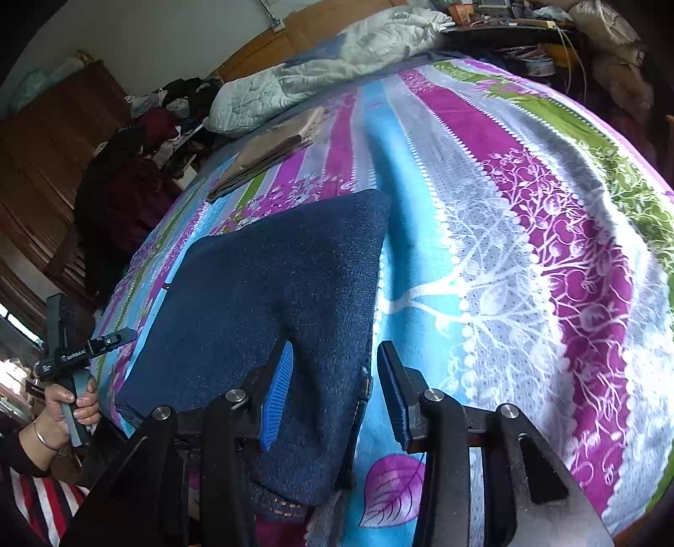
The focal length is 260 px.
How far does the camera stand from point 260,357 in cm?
17.5

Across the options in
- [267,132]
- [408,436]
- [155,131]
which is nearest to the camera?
[408,436]

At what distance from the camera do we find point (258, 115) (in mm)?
1137

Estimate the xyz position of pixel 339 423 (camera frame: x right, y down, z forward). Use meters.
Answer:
(0.003, 0.078, 0.126)

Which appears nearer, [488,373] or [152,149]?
[488,373]

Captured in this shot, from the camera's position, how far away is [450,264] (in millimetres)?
178

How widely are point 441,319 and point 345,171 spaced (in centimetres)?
27.1

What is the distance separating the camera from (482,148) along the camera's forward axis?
0.23m

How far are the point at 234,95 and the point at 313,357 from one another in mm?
1676

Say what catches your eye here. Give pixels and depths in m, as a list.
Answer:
- striped floral bedsheet [506,202]: 0.179 m

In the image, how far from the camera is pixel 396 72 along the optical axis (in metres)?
0.69

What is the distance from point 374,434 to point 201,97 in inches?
84.14

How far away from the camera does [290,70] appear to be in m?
1.03

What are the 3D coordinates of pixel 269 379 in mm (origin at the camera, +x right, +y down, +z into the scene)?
(-24, 36, 87)

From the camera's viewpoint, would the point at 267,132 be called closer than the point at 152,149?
Yes

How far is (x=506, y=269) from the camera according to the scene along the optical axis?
0.15 metres

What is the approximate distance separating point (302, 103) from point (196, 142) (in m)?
0.96

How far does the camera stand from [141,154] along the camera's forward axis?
4.010 feet
